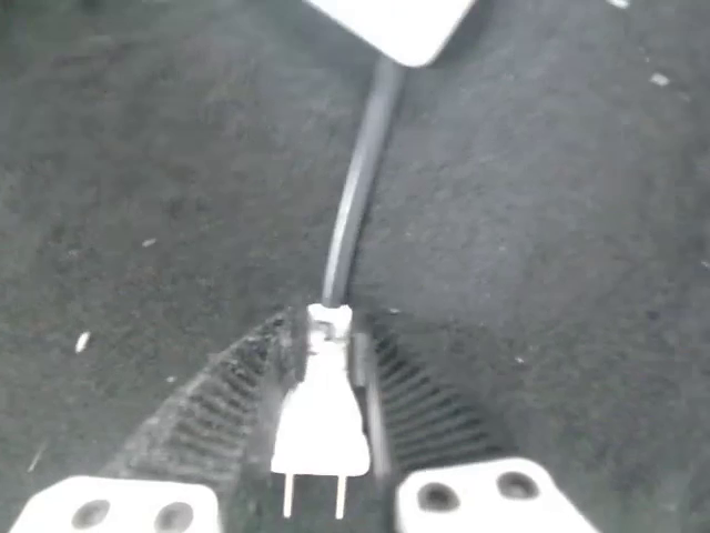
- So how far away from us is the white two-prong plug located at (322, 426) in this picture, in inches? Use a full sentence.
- Looking through the camera, the white two-prong plug located at (322, 426) is about 4.5 inches away.
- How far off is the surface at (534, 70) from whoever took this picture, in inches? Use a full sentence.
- Measured from the camera, the surface at (534, 70) is 4.1 inches away.
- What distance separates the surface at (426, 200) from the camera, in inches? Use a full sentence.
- The camera is separated from the surface at (426, 200) by 4.4 inches.
